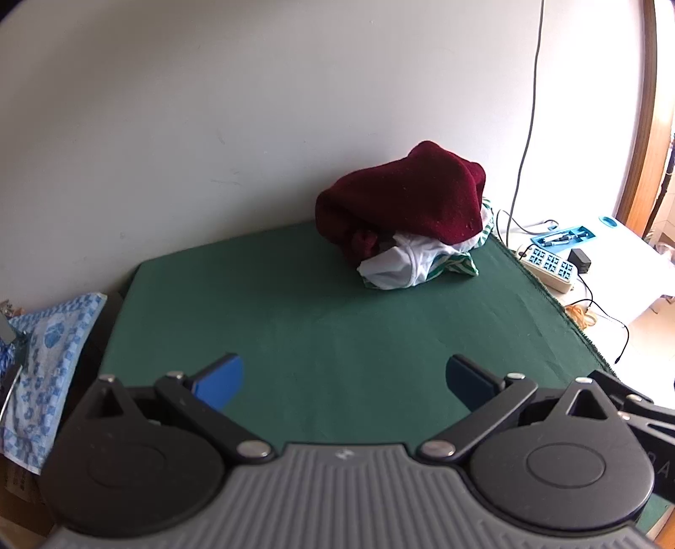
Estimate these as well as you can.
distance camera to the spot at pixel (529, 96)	629 mm.
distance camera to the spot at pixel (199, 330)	455 mm.
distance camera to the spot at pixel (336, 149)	602 mm.
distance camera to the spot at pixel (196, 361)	408 mm.
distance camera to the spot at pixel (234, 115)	499 mm.
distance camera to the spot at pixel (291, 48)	452 mm.
